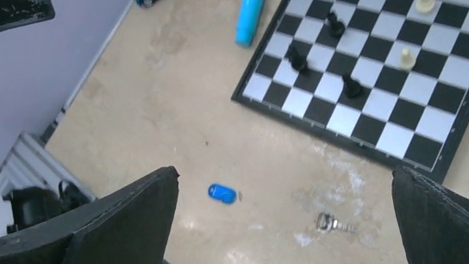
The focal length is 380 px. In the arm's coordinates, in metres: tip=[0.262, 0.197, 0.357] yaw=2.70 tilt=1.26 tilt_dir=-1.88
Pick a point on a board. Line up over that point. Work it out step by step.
Board: pixel (398, 126)
Spot straight below the gripper: (393, 261)
Offset right in the picture ≈ 0.028 m
Offset up in the picture ≈ 0.154 m
Picture right, in the arm's axes = (cos(yaw), sin(yaw)) = (cos(2.70), sin(2.70)) = (-0.904, 0.427)
Picture up, in the arm's axes = (-sin(yaw), cos(yaw)) = (-0.427, -0.904)
Move = offset right × picture right + offset up × picture up = 0.028 × (-0.904, 0.427) + 0.154 × (-0.427, -0.904) = (-0.091, -0.127) m
Goal = tip + move = (0.262, 0.197) + (-0.091, -0.127) = (0.171, 0.070) m
Length of the move = √((-0.091)² + (-0.127)²) = 0.156 m
Lined up already (within 0.02 m)? 0.156 ≥ 0.02, so no
